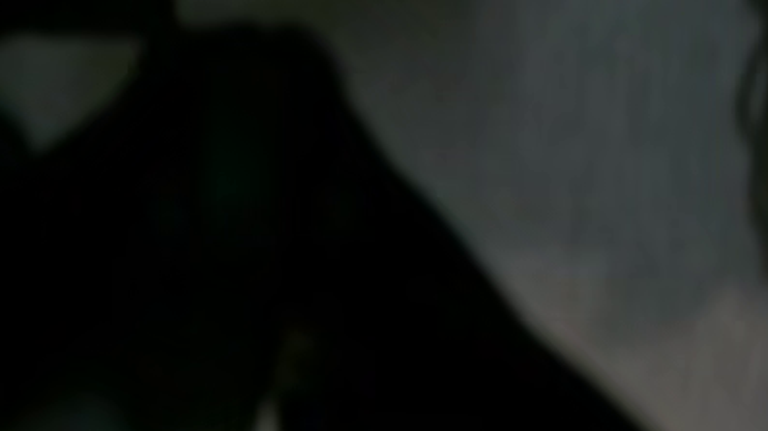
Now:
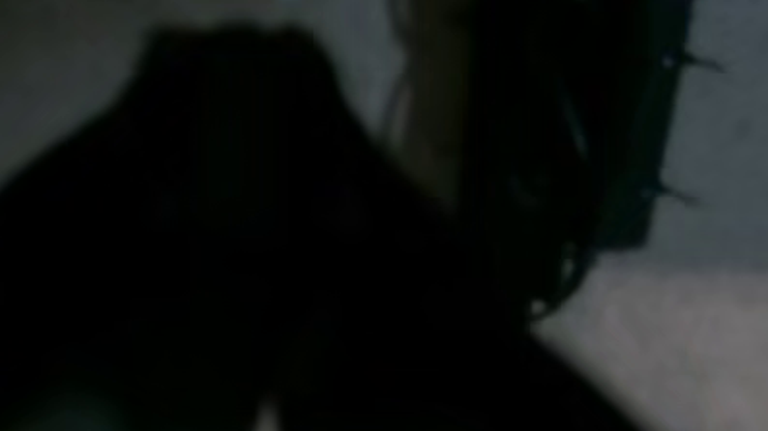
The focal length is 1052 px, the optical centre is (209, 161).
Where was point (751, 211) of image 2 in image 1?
out of view
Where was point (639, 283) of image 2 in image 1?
out of view
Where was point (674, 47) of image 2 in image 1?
out of view
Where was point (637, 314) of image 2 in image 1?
out of view
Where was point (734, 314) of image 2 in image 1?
out of view
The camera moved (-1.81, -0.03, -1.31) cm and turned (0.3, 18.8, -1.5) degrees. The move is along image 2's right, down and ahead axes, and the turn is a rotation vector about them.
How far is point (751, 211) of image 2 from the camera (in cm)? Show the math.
Match in image 1: out of view, so can't triangulate
Estimated depth ~ 73.3 cm
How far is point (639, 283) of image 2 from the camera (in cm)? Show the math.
Match in image 1: out of view, so can't triangulate
Estimated depth ~ 76.0 cm
